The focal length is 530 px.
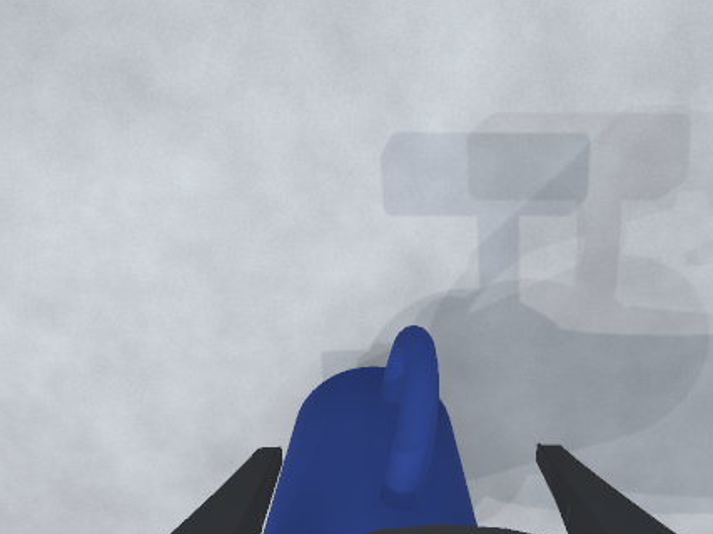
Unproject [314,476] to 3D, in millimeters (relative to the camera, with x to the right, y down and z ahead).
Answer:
(-12, 62, 151)

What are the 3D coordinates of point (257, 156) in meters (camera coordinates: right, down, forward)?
(-0.035, -0.040, 0.199)

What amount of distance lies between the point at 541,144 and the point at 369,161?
0.063 m

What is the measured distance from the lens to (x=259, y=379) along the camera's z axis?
21.9 cm

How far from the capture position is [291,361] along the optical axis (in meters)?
0.217

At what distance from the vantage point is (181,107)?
196 mm

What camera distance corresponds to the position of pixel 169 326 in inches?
8.48

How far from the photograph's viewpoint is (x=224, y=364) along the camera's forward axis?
0.218 meters

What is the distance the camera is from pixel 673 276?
202 mm

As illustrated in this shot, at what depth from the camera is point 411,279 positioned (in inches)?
8.14

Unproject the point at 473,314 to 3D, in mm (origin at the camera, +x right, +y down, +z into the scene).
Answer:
(48, 20, 209)

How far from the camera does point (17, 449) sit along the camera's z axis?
0.232m

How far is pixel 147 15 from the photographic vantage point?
0.190 meters
